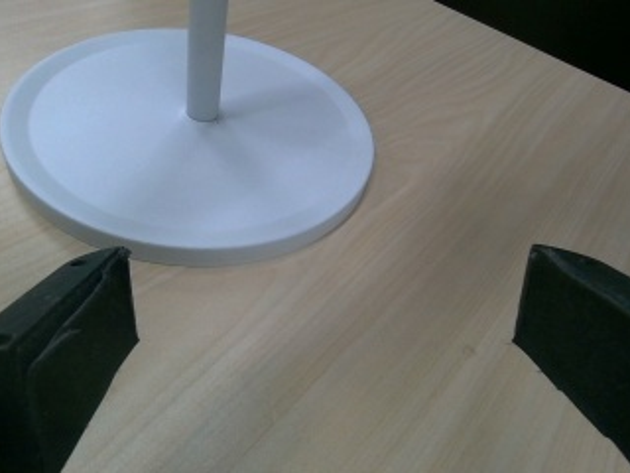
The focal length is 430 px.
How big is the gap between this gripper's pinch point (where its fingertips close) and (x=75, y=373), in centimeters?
6.3

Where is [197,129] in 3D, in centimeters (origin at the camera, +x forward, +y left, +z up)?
(23.8, 6.7, 6.1)

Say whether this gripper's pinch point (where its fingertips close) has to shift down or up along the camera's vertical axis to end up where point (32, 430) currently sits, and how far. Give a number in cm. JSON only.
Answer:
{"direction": "down", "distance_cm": 2.0}

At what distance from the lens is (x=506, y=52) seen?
1.450 feet

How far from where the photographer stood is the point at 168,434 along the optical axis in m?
0.143

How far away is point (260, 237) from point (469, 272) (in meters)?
0.111

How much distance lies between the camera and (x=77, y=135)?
0.704 ft

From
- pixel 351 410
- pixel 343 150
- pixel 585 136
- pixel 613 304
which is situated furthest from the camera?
pixel 585 136

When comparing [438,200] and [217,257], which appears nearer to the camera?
[217,257]

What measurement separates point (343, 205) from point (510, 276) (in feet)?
0.316

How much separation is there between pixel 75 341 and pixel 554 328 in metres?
0.087

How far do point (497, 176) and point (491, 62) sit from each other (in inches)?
7.20

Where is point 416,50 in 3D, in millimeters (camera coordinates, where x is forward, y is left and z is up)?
(398, -92, 170)

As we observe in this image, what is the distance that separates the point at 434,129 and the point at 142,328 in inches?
9.52

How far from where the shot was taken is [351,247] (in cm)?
22.0

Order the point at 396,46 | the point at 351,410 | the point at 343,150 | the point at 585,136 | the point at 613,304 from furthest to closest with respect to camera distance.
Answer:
the point at 396,46, the point at 585,136, the point at 343,150, the point at 351,410, the point at 613,304

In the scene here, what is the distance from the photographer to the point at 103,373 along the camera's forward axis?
78 mm

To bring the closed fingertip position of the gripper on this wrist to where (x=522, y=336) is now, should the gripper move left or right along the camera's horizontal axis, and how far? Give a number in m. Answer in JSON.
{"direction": "right", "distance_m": 0.043}

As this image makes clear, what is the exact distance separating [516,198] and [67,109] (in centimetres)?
27.4

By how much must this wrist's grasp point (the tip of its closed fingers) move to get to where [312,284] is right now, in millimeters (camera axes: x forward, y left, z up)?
(85, 3, -15)

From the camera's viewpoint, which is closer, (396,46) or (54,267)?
(54,267)

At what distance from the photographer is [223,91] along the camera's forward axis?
268mm

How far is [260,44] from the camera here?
0.316 metres

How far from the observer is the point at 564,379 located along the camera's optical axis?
0.274 feet

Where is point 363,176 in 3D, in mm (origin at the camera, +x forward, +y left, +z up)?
(243, -27, 34)

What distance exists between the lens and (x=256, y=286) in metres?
0.191

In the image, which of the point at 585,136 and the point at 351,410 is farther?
the point at 585,136
